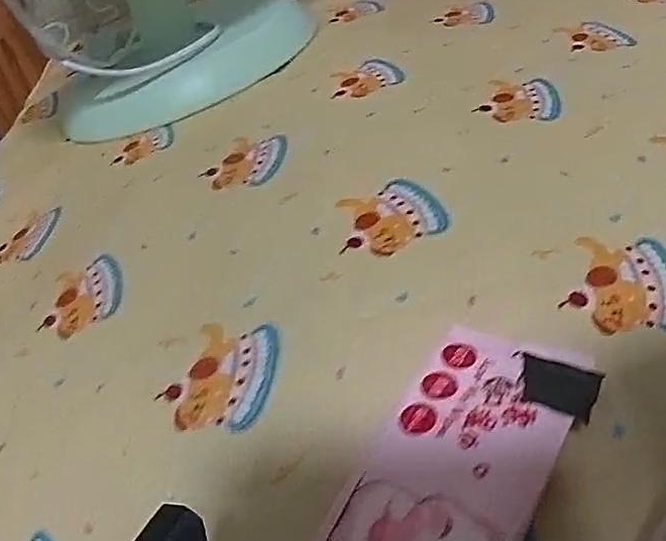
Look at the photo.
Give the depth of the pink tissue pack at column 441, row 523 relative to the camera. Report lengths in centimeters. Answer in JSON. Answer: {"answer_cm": 11.8}
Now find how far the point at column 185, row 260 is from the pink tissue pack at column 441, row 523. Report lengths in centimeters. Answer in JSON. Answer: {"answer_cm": 14.1}
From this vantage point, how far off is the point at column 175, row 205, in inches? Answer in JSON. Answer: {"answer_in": 10.0}
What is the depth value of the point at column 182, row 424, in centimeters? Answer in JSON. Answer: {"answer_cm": 16.8}
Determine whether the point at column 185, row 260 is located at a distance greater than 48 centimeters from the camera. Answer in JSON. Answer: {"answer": false}
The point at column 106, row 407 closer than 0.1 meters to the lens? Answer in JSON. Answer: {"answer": false}
